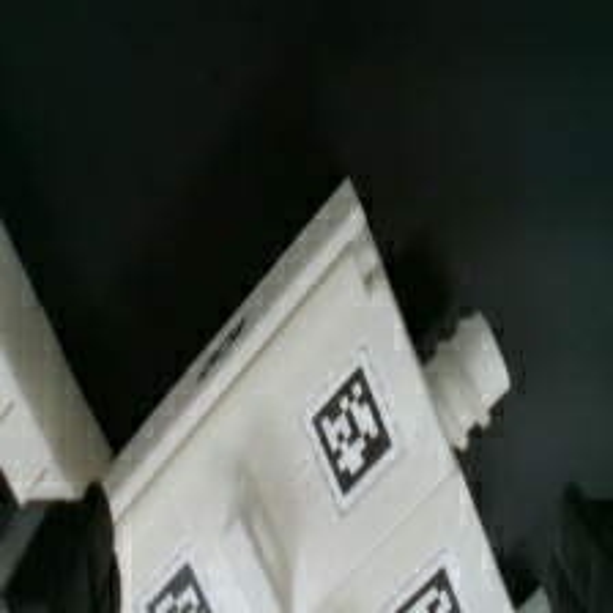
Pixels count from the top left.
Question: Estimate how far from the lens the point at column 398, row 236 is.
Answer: 19 cm

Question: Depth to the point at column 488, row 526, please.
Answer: 21 cm

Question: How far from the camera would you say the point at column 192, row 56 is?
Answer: 19 cm

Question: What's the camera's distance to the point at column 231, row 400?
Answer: 15 cm

